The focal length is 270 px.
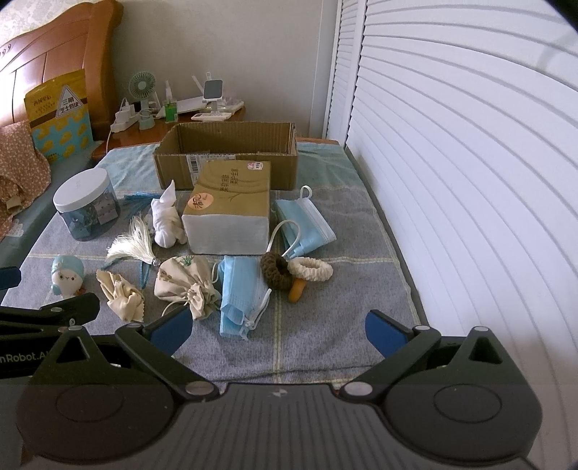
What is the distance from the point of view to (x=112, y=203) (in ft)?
1.139

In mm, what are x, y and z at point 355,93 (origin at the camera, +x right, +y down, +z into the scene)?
(166, -352, 516)

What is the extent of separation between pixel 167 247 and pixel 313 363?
0.213 metres

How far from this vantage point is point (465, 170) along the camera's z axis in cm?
20.5

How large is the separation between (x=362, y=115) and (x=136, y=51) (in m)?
0.960

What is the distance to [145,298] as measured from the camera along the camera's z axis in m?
0.268

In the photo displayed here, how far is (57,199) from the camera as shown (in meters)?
0.287

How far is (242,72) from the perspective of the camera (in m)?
0.886

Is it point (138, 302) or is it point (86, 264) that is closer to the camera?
point (138, 302)

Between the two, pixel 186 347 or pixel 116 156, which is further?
pixel 116 156

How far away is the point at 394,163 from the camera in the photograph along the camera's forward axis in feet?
1.187

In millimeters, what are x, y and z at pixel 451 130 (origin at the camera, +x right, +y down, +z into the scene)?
(176, -124, 219)

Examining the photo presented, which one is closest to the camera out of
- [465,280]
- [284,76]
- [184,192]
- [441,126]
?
[465,280]

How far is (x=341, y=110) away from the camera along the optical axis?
768mm

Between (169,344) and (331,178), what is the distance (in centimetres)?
40.6

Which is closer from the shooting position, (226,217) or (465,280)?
(465,280)

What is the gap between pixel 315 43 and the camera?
2.641ft

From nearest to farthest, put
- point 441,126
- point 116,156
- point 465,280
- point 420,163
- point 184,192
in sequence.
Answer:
1. point 465,280
2. point 441,126
3. point 420,163
4. point 184,192
5. point 116,156

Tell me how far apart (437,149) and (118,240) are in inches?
16.07

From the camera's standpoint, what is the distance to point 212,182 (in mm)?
320

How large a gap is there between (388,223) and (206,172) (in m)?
0.275

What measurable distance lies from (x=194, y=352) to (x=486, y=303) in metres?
0.264

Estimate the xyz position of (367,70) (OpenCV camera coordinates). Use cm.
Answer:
(17.1, -35.7, 43.0)
